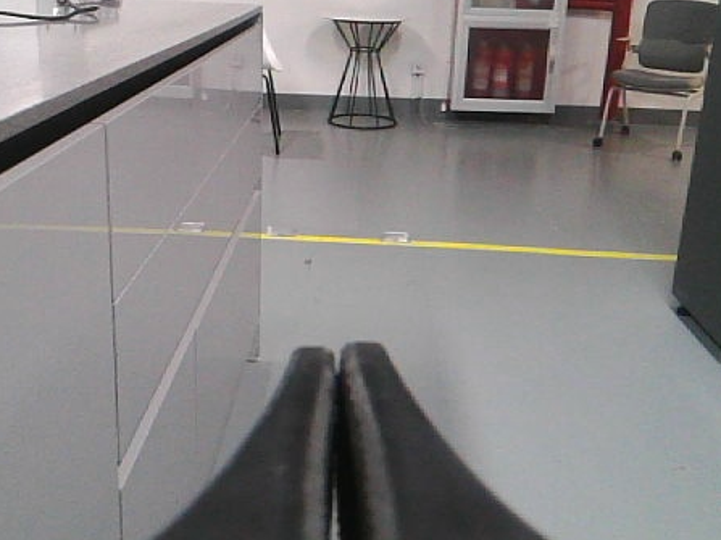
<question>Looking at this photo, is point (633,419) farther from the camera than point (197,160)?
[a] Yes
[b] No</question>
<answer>[a] Yes</answer>
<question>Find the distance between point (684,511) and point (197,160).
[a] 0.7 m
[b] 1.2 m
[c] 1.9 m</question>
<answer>[b] 1.2 m</answer>
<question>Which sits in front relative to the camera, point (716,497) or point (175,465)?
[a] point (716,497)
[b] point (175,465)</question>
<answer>[b] point (175,465)</answer>
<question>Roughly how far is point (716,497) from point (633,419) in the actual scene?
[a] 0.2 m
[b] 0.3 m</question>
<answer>[b] 0.3 m</answer>
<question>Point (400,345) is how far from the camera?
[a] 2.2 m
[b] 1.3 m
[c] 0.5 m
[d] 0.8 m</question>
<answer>[a] 2.2 m</answer>
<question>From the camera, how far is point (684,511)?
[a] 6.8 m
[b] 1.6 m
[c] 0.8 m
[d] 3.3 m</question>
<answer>[b] 1.6 m</answer>
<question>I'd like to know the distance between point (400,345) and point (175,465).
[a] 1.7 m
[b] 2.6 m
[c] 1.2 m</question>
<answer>[c] 1.2 m</answer>
